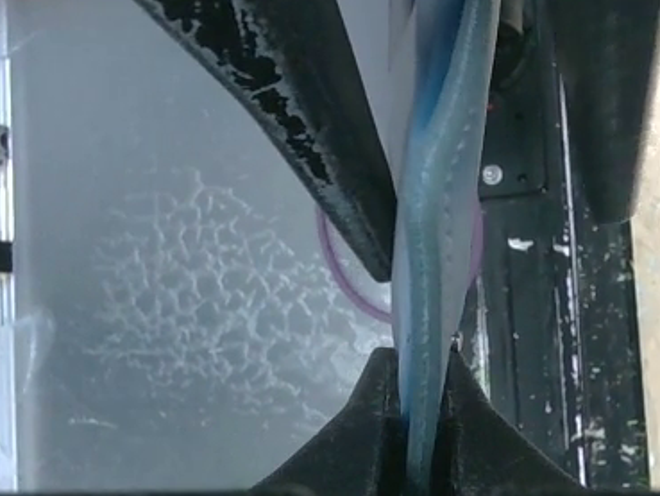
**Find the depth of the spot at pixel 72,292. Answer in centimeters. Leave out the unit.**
64

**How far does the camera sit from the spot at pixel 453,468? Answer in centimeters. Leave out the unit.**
8

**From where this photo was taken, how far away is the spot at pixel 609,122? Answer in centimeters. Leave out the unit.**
8

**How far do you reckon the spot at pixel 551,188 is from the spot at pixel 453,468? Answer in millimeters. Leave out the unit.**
392

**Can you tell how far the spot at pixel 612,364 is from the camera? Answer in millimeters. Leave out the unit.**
421

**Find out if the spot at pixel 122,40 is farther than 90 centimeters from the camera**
No

